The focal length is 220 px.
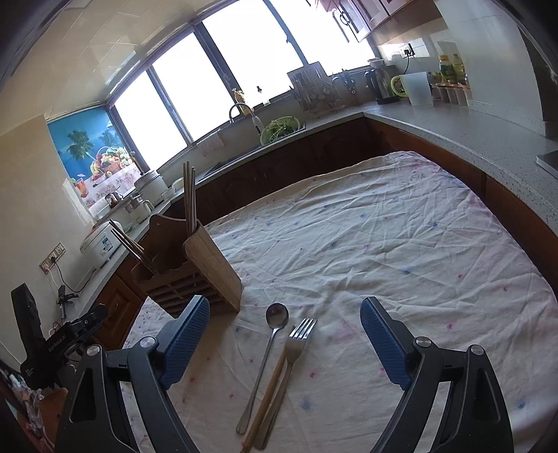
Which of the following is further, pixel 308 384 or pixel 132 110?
pixel 132 110

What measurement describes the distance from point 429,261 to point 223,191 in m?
1.309

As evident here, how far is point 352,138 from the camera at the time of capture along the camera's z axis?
1073 mm

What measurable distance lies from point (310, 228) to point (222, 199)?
110.3 centimetres

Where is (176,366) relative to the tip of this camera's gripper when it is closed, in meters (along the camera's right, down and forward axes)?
(-0.045, 0.015, -0.061)

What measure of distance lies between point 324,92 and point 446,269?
57.35 inches

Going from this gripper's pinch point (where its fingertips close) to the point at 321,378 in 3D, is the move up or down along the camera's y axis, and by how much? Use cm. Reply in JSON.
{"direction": "down", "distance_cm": 10.8}

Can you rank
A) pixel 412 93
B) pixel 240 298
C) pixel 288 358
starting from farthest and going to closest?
pixel 412 93
pixel 240 298
pixel 288 358

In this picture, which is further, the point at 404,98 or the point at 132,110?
the point at 132,110

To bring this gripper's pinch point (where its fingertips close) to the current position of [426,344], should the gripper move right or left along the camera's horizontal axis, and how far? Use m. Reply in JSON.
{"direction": "right", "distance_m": 0.054}

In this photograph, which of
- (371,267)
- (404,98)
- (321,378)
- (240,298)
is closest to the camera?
(321,378)

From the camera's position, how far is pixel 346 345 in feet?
0.673

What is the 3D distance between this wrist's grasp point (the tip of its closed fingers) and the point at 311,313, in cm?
14.7

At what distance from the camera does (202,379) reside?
23.7 cm

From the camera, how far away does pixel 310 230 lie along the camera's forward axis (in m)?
0.407

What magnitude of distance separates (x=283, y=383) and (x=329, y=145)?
1.179 m

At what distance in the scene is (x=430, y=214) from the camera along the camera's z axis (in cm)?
28.4

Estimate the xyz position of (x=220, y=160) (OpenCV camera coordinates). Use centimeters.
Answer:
(-55.1, -69.6, 174.6)

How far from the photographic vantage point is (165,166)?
6.309ft

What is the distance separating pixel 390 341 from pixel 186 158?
6.903ft

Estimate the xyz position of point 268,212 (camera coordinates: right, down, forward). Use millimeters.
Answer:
(-39, -67, 535)

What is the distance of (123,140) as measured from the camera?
5.689 feet

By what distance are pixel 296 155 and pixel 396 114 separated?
63.5 centimetres

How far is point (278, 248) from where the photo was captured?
406 mm

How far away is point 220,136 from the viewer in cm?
162.8

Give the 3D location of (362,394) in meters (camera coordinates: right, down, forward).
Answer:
(0.075, 0.147, 0.154)

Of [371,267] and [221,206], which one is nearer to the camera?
[371,267]
